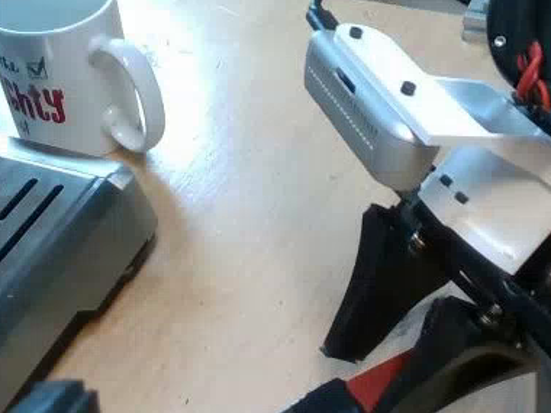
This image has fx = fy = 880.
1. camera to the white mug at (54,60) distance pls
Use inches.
20.5 in
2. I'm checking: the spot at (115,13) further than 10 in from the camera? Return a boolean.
true
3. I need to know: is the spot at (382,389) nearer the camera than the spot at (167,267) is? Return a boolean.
true
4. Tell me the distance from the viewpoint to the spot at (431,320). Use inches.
13.7 in
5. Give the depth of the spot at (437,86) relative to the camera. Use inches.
12.6 in
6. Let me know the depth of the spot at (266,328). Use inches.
18.1 in
